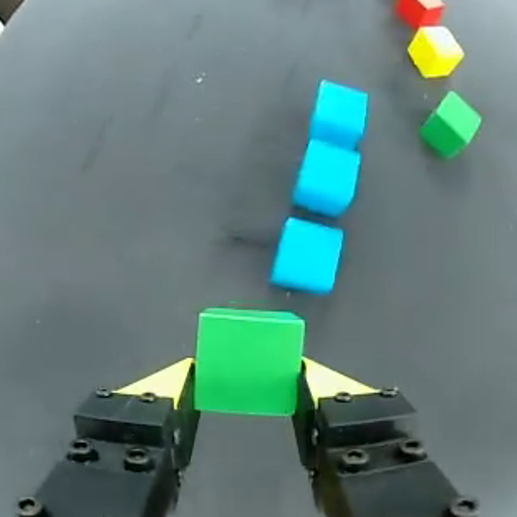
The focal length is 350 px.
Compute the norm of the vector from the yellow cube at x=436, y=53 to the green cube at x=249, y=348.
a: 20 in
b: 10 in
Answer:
b: 10 in
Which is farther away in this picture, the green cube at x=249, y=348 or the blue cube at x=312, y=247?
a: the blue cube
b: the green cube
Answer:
a: the blue cube
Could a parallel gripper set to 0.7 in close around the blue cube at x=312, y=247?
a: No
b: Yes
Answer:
a: No
